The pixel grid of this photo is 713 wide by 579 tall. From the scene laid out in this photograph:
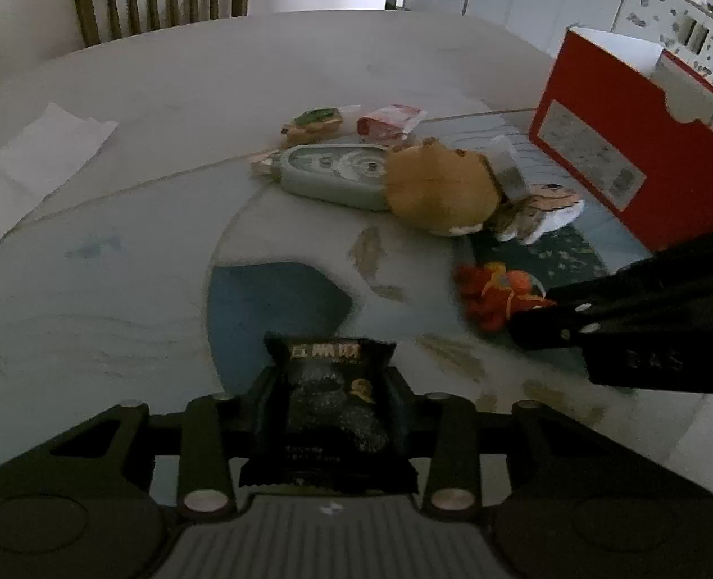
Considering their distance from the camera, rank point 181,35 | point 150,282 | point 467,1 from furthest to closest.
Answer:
point 467,1, point 181,35, point 150,282

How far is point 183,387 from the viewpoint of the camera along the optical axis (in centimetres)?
16.4

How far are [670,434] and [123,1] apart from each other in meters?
1.248

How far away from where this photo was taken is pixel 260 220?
22.6 centimetres

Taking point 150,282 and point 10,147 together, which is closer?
point 150,282

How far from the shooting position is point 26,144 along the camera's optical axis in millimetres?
243

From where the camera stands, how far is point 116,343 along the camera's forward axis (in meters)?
0.170

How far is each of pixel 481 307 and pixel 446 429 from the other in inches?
4.84

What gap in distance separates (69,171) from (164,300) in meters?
0.142

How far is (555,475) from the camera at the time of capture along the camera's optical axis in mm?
64

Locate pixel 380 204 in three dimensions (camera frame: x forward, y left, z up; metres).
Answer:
(0.236, -0.014, 0.048)

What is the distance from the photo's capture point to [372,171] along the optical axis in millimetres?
242

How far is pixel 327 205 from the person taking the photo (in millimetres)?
240

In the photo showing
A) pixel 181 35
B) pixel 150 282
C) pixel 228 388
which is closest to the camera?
pixel 228 388

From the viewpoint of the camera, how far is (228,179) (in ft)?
0.798

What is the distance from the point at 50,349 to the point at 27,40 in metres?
1.076

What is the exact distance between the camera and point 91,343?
0.549ft

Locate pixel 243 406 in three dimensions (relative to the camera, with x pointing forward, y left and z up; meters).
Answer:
(0.102, 0.029, -0.030)

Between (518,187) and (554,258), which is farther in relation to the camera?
(554,258)

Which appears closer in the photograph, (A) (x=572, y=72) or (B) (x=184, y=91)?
(A) (x=572, y=72)

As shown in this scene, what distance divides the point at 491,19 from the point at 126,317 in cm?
265.2

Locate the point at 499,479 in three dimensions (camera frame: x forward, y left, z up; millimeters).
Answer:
(158, -62, -81)

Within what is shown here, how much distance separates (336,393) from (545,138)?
11.60 inches
